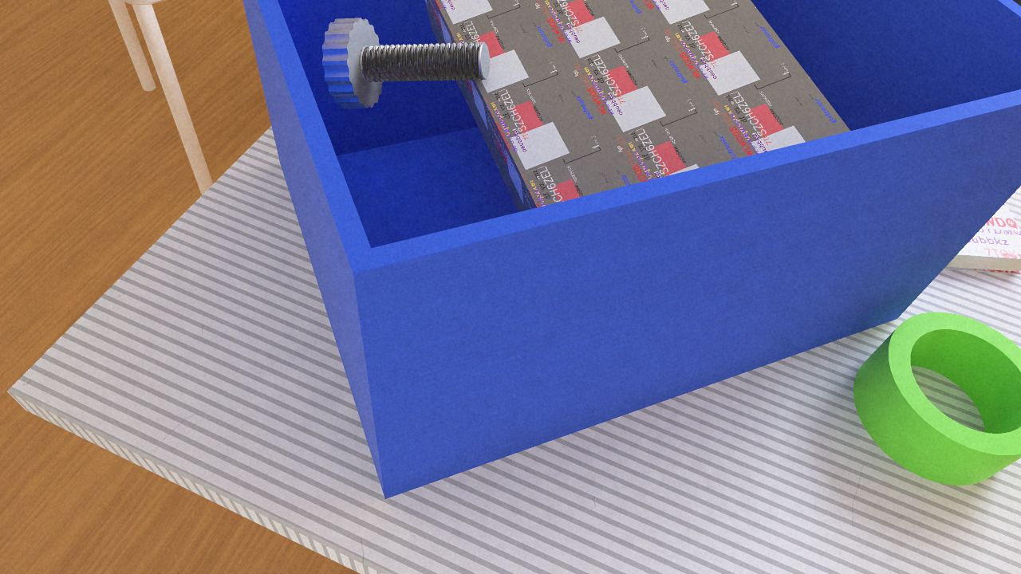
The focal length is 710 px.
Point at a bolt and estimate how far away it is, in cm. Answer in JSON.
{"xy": [372, 63], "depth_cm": 38.8}
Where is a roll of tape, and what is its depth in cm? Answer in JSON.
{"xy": [920, 422], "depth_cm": 43.9}
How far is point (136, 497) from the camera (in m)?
1.096
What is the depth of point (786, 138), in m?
0.359
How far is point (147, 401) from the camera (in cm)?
44.9
